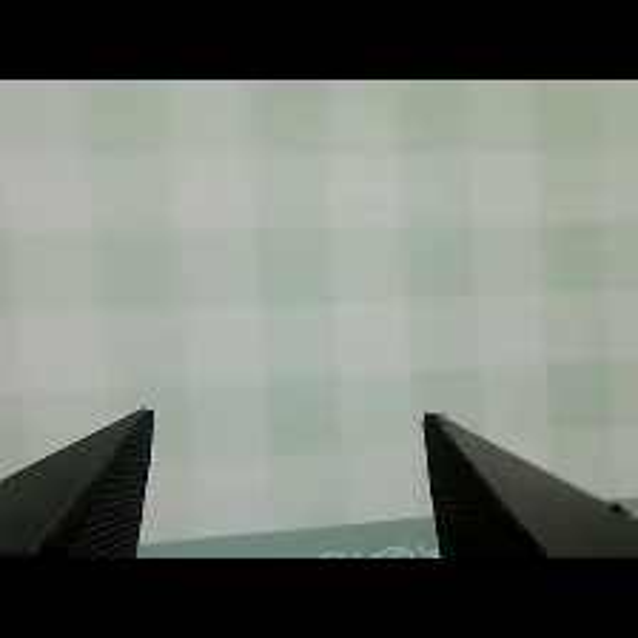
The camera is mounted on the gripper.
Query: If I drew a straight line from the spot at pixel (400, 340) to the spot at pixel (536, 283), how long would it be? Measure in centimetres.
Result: 8.5
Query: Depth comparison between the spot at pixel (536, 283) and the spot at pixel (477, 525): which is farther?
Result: spot at pixel (536, 283)
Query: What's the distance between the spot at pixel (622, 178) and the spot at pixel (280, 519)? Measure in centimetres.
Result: 26.9
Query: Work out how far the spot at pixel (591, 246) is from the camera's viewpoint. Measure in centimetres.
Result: 38.4
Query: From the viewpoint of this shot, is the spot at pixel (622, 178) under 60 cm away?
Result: Yep.
